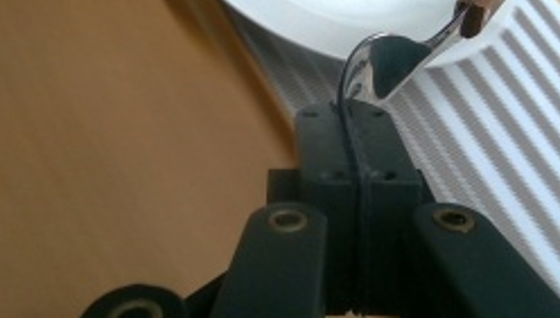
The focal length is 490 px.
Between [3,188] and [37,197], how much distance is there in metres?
0.012

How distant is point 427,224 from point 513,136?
0.222m

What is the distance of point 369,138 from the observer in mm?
99

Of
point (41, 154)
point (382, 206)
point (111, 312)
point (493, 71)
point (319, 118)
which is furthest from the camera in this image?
point (493, 71)

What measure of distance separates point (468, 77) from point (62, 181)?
0.217 m

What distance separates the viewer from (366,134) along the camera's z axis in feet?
0.336

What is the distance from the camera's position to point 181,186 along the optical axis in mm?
203

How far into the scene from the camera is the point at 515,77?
0.941 feet

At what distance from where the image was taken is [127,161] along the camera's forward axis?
201mm

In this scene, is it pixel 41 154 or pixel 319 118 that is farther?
pixel 41 154

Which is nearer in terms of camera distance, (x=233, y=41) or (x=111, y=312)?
(x=111, y=312)

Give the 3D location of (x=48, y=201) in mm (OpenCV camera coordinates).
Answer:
(-87, 16, 188)

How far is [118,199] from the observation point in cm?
19.5

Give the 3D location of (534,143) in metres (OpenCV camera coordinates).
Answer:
(0.142, -0.009, 0.269)

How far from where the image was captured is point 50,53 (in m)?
0.211

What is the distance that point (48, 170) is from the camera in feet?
0.632

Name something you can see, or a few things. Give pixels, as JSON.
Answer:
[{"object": "spoon", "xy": [450, 23]}]
